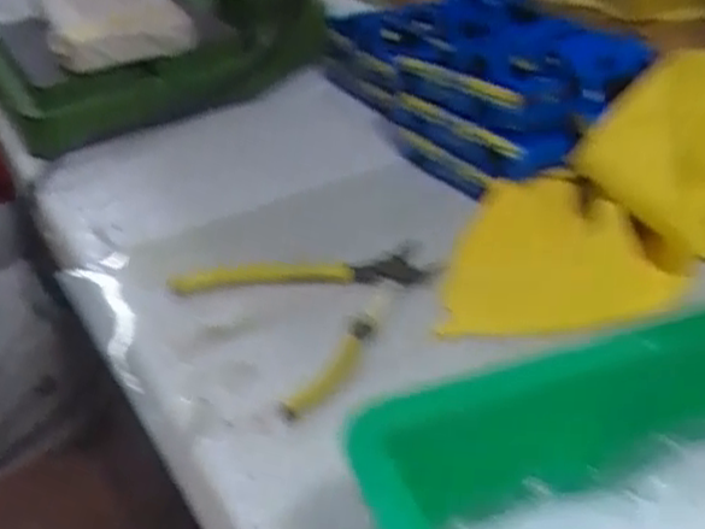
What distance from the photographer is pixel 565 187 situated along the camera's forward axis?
562 millimetres

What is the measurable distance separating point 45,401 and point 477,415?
1.578 ft

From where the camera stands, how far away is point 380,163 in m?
0.668

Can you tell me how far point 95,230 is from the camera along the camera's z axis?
56.9 cm

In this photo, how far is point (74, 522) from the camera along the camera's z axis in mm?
1147

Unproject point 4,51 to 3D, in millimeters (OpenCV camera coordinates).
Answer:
(-302, -185, 733)

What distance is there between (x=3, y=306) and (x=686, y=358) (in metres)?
0.527

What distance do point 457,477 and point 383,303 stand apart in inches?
7.09

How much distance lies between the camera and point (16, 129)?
2.266 ft

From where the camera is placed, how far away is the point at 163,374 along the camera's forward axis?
0.452 metres

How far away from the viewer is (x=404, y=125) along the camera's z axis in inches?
25.65

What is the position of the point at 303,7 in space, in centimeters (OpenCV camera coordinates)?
(-4.2, -21.7, 73.5)

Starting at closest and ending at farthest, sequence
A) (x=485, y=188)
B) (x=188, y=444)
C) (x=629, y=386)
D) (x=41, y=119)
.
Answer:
(x=629, y=386) < (x=188, y=444) < (x=485, y=188) < (x=41, y=119)

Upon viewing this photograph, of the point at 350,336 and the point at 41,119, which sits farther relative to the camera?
the point at 41,119

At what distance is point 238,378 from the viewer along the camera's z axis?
44.4 cm

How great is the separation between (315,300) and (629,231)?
7.18 inches

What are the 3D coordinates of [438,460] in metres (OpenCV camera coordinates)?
(0.029, 0.068, 0.304)

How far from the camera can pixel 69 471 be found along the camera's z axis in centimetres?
111.9

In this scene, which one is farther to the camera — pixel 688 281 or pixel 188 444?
pixel 688 281

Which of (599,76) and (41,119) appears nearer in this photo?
(599,76)

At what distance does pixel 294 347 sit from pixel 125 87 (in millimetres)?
368

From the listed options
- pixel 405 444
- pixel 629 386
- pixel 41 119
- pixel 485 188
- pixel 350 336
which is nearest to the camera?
pixel 405 444

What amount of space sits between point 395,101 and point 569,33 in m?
0.132
